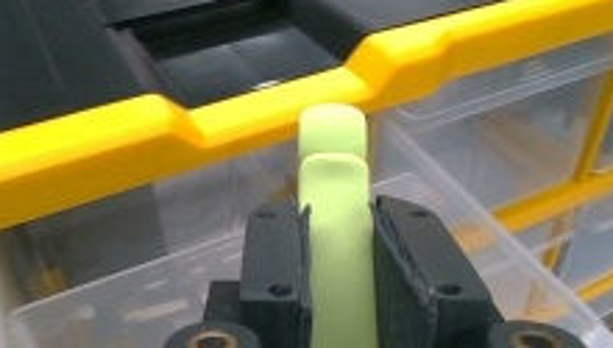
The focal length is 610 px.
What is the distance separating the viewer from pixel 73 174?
14.6 centimetres

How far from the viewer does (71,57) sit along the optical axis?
18.0 centimetres

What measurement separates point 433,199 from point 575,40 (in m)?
0.095

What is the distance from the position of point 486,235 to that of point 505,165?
11.0 cm

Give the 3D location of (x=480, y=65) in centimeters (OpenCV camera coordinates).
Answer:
(5.6, -3.5, 20.1)

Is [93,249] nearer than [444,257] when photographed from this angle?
No

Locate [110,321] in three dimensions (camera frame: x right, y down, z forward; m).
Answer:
(-0.050, 0.037, 0.149)

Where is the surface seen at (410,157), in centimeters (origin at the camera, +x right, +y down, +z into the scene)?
(3.0, -0.5, 18.0)

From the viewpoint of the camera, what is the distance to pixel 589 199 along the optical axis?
299 millimetres

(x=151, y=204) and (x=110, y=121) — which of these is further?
(x=151, y=204)

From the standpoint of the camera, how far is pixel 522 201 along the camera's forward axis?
28.0cm

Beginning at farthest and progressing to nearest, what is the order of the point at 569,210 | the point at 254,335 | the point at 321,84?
the point at 569,210 > the point at 321,84 > the point at 254,335

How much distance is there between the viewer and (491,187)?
0.861 ft

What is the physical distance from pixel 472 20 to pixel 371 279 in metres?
0.129

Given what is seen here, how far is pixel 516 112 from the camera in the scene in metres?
0.242

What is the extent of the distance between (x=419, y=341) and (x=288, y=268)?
20 mm

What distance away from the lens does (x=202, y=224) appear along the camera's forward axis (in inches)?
7.77

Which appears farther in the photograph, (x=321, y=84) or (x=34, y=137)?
(x=321, y=84)

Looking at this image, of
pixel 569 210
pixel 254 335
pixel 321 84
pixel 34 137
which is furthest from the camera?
pixel 569 210

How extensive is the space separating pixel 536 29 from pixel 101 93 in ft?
0.465

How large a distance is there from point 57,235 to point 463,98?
13.7 cm

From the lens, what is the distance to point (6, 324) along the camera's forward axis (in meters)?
0.133

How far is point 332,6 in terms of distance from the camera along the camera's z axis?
20.5cm
